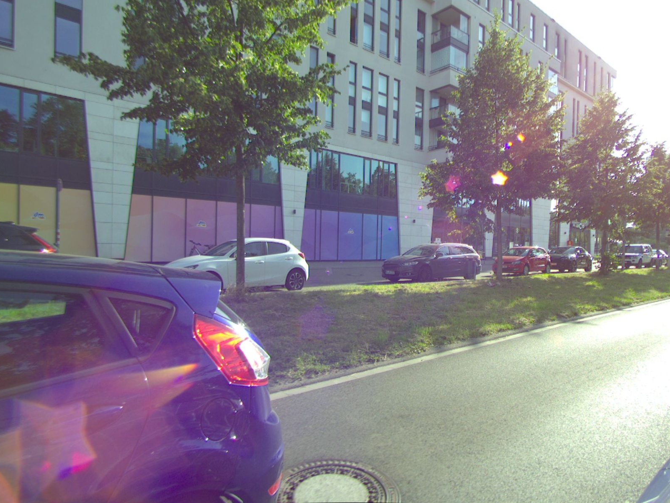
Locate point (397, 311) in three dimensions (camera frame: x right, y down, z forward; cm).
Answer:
(130, 120, 859)

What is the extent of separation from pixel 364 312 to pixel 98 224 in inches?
600

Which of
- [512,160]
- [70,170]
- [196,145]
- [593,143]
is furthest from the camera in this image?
[593,143]

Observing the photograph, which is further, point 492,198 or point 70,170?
point 70,170

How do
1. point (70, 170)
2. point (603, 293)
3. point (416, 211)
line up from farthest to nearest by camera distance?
point (416, 211) → point (70, 170) → point (603, 293)

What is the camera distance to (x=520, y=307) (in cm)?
973

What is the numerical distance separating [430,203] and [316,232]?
11628 millimetres

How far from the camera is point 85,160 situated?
730 inches

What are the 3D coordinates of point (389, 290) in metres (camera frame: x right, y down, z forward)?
(1.50, 1.03, 11.25)

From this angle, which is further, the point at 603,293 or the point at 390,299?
the point at 603,293

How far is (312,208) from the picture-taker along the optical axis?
1013 inches

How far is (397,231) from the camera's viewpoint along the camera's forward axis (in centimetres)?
3027

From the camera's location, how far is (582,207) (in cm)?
1995

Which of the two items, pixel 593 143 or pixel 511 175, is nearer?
pixel 511 175

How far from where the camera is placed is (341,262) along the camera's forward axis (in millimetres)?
25326

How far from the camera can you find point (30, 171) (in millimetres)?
17471

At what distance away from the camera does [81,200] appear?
18522 millimetres

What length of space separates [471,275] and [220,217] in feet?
43.0

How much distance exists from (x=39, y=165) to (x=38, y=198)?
4.31ft

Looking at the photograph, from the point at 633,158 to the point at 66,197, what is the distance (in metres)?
26.0

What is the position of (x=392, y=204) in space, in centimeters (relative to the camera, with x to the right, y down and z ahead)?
(419, -328, 2995)

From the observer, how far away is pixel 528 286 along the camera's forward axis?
548 inches

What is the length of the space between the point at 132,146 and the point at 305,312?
15.4m
